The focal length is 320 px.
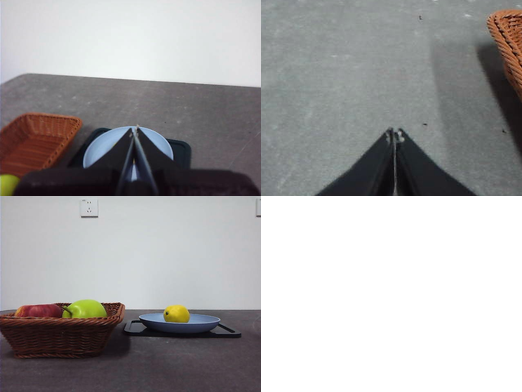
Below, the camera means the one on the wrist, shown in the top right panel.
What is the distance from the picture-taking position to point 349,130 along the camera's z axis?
0.303 meters

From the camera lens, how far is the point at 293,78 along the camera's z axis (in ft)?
1.212

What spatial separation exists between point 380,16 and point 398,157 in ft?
1.391

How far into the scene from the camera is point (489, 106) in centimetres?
33.0

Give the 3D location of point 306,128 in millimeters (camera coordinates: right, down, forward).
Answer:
(-80, 28, 305)

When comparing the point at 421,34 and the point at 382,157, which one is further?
the point at 421,34

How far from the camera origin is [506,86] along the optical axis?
0.356 m

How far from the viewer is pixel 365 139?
294mm

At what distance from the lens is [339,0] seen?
21.91 inches

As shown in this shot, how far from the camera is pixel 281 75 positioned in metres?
0.375

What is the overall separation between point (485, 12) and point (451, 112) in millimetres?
267

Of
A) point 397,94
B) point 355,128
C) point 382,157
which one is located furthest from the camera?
point 397,94

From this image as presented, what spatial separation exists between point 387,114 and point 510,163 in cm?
12.1

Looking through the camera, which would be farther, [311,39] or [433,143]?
[311,39]

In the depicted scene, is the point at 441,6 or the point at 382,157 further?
the point at 441,6

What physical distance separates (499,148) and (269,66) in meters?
0.278

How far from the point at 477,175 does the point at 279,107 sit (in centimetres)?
20.2

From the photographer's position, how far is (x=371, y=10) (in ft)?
1.714

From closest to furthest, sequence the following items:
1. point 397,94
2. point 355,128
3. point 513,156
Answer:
1. point 513,156
2. point 355,128
3. point 397,94

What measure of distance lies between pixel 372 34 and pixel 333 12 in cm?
10.1

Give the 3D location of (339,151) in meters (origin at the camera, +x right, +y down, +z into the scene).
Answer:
(-0.046, 0.046, 0.283)

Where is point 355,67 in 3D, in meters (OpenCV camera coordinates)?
(-0.044, -0.038, 0.388)

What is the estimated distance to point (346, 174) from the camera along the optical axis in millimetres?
94
